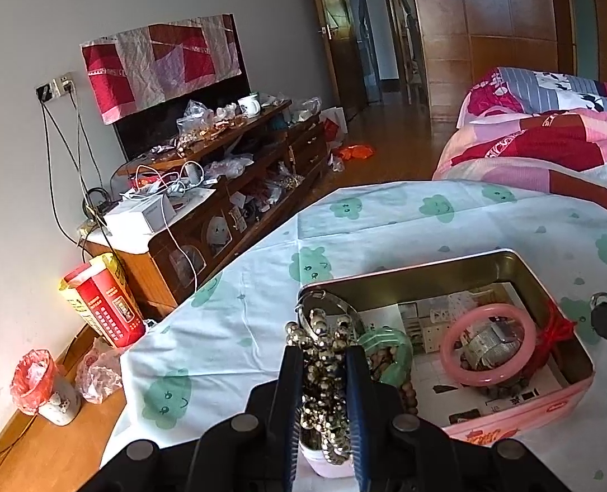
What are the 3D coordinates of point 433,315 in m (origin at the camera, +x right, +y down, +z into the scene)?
(0.115, 0.061, 0.285)

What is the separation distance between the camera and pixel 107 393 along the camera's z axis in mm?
975

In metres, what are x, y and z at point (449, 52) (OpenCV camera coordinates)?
(1.212, -1.682, 2.411)

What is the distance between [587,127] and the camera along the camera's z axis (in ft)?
1.928

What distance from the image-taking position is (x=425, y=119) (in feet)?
10.058

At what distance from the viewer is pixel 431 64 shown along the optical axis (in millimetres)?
2575

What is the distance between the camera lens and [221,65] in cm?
159.8

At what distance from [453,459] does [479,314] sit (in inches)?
8.79

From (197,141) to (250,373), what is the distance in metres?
1.220

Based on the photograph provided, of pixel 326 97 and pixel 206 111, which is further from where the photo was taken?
pixel 326 97

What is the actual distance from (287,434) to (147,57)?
1.550 m

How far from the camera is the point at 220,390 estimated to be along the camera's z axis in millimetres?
258

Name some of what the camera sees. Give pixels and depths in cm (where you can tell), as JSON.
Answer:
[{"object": "green bracelet", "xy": [387, 339]}, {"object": "red carton", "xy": [102, 304], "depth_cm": 109.6}, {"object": "red cord", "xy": [555, 333]}, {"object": "pink bangle", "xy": [452, 363]}, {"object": "open pink tin", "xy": [513, 428], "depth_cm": 16.4}, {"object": "small bin", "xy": [38, 386], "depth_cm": 81.6}]

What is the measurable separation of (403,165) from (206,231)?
4.682 ft

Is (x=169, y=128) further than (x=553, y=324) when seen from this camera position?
Yes

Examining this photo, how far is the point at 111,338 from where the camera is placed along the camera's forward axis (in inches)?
44.69

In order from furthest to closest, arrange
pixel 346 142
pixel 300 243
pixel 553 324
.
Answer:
pixel 346 142 → pixel 300 243 → pixel 553 324

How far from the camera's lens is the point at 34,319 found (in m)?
1.030
